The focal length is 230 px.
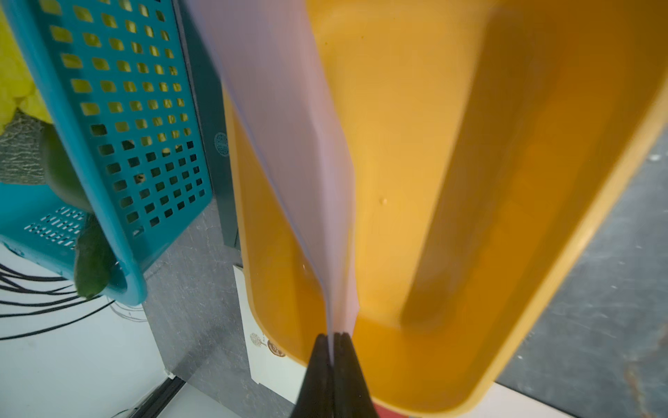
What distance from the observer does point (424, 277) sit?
0.190m

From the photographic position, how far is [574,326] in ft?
0.534

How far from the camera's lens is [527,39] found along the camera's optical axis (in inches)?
4.57

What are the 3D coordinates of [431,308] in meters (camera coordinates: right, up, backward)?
(0.085, -0.077, -0.197)

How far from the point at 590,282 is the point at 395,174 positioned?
0.138 meters

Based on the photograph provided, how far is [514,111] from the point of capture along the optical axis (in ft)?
0.421

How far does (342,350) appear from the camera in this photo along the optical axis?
80 millimetres

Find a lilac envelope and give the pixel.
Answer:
(288, 145)

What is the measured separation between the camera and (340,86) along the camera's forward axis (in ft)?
0.518

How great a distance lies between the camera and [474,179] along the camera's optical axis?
0.487 ft

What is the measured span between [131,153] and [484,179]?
22.6cm

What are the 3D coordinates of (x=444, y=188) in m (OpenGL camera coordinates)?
(0.076, 0.014, -0.157)

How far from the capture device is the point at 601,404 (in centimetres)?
17.7

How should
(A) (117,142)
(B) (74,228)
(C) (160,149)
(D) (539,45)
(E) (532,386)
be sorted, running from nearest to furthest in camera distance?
1. (D) (539,45)
2. (A) (117,142)
3. (C) (160,149)
4. (E) (532,386)
5. (B) (74,228)

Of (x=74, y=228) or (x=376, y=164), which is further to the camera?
(x=74, y=228)

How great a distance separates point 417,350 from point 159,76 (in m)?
0.279

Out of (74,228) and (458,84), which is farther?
(74,228)

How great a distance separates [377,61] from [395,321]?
19.8 cm
